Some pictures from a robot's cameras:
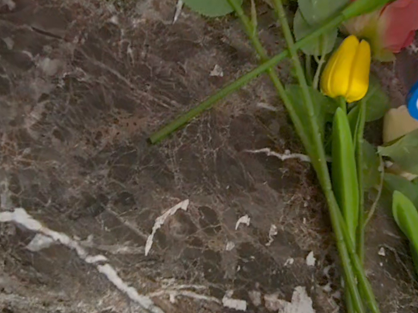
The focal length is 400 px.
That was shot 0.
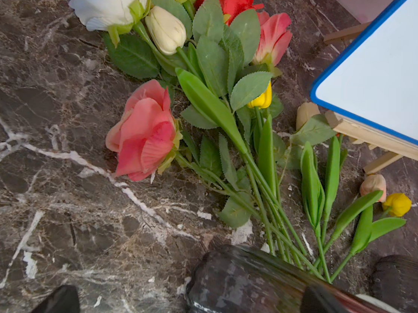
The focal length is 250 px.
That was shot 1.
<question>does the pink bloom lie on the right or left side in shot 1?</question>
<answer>left</answer>
